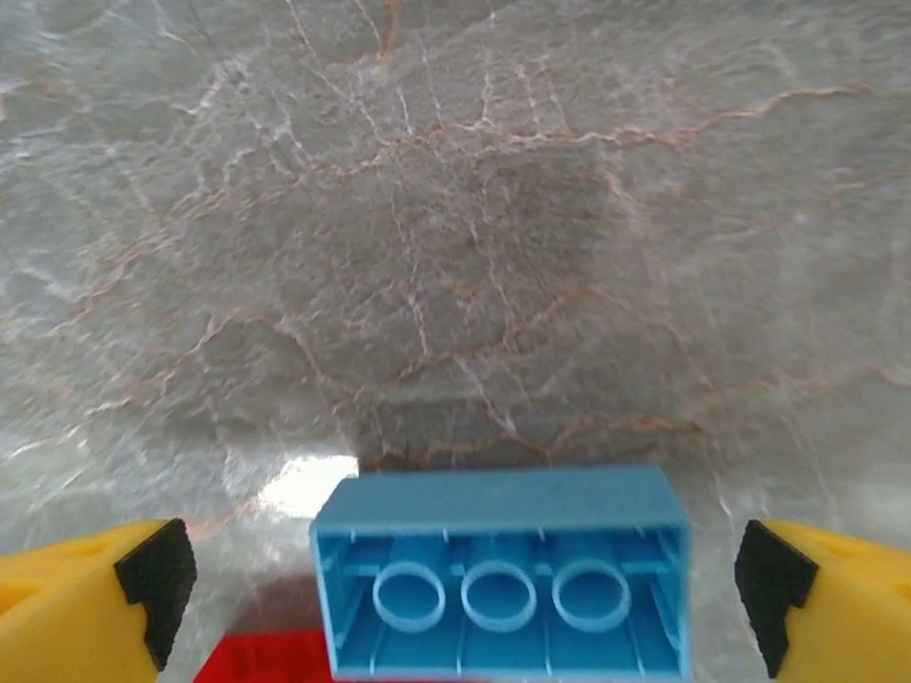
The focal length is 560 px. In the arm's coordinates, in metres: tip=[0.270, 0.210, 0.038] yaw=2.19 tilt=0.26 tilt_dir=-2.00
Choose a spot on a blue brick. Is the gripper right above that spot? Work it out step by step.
Blue brick: pixel (498, 575)
Going straight down, the gripper lands at: (466, 532)
Offset right in the image ≈ 0.005 m
Offset up in the image ≈ -0.008 m
Image right, in the arm's axes = (cos(yaw), sin(yaw)) = (cos(2.19), sin(2.19)) = (-0.580, 0.814)
Image up, in the arm's axes = (-sin(yaw), cos(yaw)) = (-0.814, -0.580)
Move = offset right * image right + offset up * image up = 0.005 * (-0.580, 0.814) + (-0.008) * (-0.814, -0.580) = (0.004, 0.009) m
New position = tip + move = (0.270, 0.210) + (0.004, 0.009) = (0.274, 0.219) m
Distance to move = sqrt(0.004^2 + 0.009^2) = 0.010 m
Lined up (within 0.02 m)? 0.010 < 0.02, so yes
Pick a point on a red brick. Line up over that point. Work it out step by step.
Red brick: pixel (269, 662)
Going straight down, the gripper lands at: (466, 532)
Offset right in the image ≈ -0.046 m
Offset up in the image ≈ -0.042 m
Image right, in the arm's axes = (cos(yaw), sin(yaw)) = (cos(2.19), sin(2.19)) = (-0.580, 0.814)
Image up, in the arm's axes = (-sin(yaw), cos(yaw)) = (-0.814, -0.580)
Move = offset right * image right + offset up * image up = -0.046 * (-0.580, 0.814) + (-0.042) * (-0.814, -0.580) = (0.061, -0.013) m
New position = tip + move = (0.270, 0.210) + (0.061, -0.013) = (0.331, 0.197) m
Distance to move = sqrt(0.061^2 + (-0.013)^2) = 0.062 m
Lined up before moving (within 0.02 m)? 0.062 >= 0.02, so no
